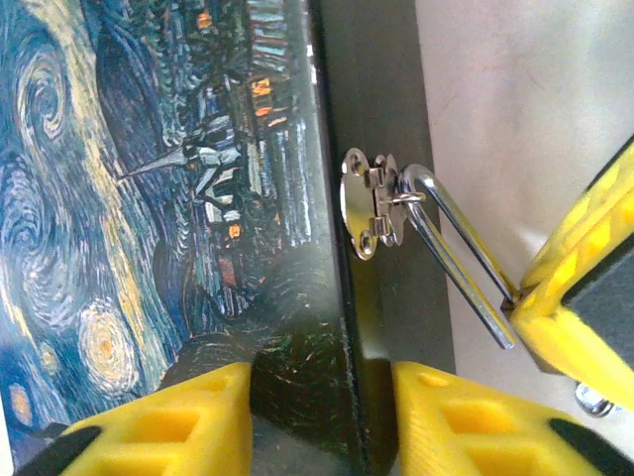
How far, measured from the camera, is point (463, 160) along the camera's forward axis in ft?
0.47

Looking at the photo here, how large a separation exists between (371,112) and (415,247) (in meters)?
0.04

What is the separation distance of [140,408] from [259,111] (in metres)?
0.06

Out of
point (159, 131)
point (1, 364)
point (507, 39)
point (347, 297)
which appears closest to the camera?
point (347, 297)

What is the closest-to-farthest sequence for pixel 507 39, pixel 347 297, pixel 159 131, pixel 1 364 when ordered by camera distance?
1. pixel 347 297
2. pixel 159 131
3. pixel 507 39
4. pixel 1 364

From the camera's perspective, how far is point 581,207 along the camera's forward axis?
113 mm

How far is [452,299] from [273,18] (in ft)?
0.39

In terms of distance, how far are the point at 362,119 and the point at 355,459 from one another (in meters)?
0.07

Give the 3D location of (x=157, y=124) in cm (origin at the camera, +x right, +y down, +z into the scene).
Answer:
(-4.1, -2.9, 10.0)

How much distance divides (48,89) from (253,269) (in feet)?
0.32

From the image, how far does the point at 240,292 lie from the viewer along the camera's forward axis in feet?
0.29

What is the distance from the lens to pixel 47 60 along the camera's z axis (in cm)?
12.0

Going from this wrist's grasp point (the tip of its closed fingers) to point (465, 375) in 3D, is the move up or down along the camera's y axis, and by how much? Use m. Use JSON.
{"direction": "down", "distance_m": 0.020}

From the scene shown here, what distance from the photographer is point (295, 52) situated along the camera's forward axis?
2.83 inches

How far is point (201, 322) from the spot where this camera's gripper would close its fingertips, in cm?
3.3

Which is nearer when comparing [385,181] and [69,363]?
[385,181]

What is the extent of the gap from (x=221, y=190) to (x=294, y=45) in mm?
36

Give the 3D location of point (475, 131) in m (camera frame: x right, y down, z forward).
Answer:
(0.057, -0.038, 0.140)

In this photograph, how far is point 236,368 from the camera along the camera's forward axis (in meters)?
0.09

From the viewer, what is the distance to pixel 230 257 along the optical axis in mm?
88

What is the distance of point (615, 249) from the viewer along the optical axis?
0.08 metres

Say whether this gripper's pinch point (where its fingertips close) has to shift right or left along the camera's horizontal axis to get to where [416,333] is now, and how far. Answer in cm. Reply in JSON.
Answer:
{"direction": "right", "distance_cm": 2.5}

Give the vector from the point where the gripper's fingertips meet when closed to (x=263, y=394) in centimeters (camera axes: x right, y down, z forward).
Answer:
(-1.4, 0.1, -0.6)

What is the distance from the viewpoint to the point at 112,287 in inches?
4.47

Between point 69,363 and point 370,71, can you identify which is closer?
point 370,71

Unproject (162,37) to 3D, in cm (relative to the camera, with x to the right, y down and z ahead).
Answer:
(-3.8, -4.8, 9.4)
